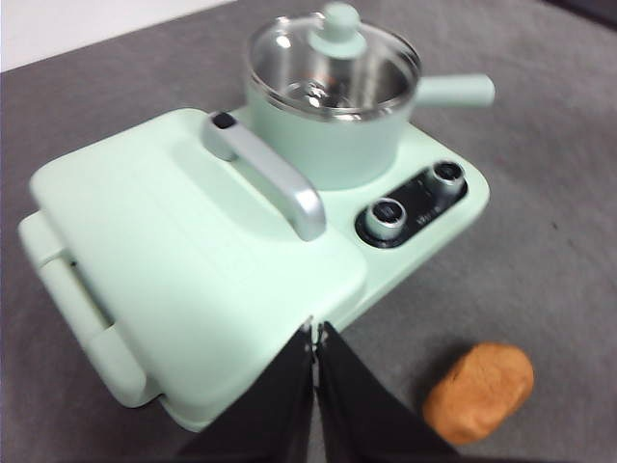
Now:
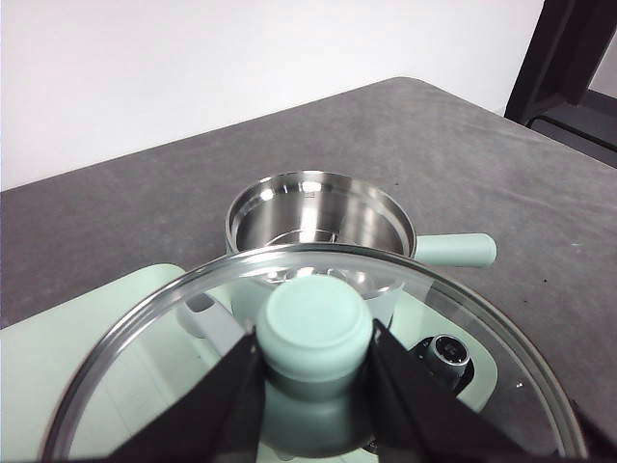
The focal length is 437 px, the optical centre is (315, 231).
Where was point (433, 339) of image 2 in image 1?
[432, 164]
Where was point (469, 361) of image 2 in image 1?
[464, 181]
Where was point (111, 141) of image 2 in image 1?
[119, 14]
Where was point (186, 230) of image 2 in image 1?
[201, 96]
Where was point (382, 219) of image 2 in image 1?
[387, 61]
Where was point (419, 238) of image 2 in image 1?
[423, 79]
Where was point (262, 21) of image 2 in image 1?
out of view
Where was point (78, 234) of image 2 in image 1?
[101, 101]
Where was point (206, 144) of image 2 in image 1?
[211, 18]
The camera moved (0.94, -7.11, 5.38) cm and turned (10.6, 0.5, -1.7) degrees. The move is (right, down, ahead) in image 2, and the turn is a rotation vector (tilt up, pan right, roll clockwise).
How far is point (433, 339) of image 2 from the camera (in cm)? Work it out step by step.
Match in image 1: (432, 164)
Lens distortion: small
Without the rotation = (432, 164) rotated by (-10.6, -0.5, 1.7) degrees = (427, 249)
Parallax in y = 249 - 339 = -90 px
Pixels from centre = 249 - 231 = 18 px
Depth = (focal length * move down - pixels from centre * move ahead) / parallax = (437 * (-7.11) - 18 * 5.38) / (-90) = (-3107.07 - 96.84) / (-90) = -3203.91 / (-90) = 35.6 cm
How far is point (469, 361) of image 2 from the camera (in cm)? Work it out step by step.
Match in image 1: (464, 181)
Lens distortion: small
Without the rotation = (464, 181) rotated by (-10.6, -0.5, 1.7) degrees = (460, 266)
Parallax in y = 266 - 361 = -95 px
Pixels from centre = 266 - 231 = 35 px
Depth = (focal length * move down - pixels from centre * move ahead) / parallax = (437 * (-7.11) - 35 * 5.38) / (-95) = (-3107.07 - 188.3) / (-95) = -3295.37 / (-95) = 34.7 cm
